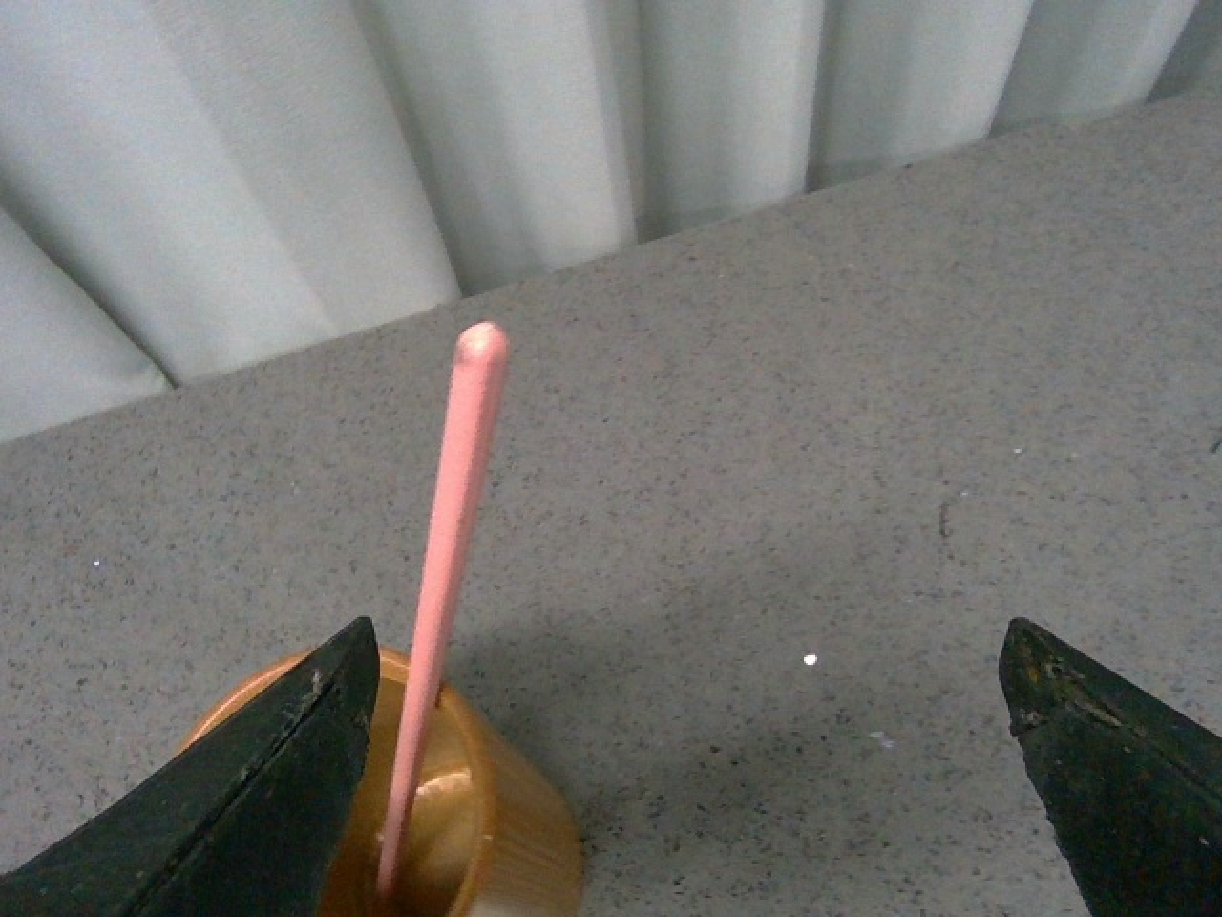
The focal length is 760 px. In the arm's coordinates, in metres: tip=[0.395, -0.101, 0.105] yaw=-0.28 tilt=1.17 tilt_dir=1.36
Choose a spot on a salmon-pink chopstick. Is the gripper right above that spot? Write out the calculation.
Salmon-pink chopstick: at (482, 354)
Spot straight below the gripper: (722, 879)
Offset right in the image ≈ -0.026 m
Offset up in the image ≈ 0.041 m
Image right, in the arm's axes = (cos(yaw), sin(yaw)) = (cos(-0.28), sin(-0.28)) = (0.961, -0.276)
Image up, in the arm's axes = (-sin(yaw), cos(yaw)) = (0.276, 0.961)
Move = offset right · image right + offset up · image up = -0.026 · (0.961, -0.276) + 0.041 · (0.276, 0.961) = (-0.014, 0.047) m
Goal = tip + move = (0.395, -0.101) + (-0.014, 0.047) = (0.381, -0.054) m
Length of the move = √((-0.014)² + 0.047²) = 0.049 m
Lined up (within 0.02 m)? 0.049 ≥ 0.02, so no
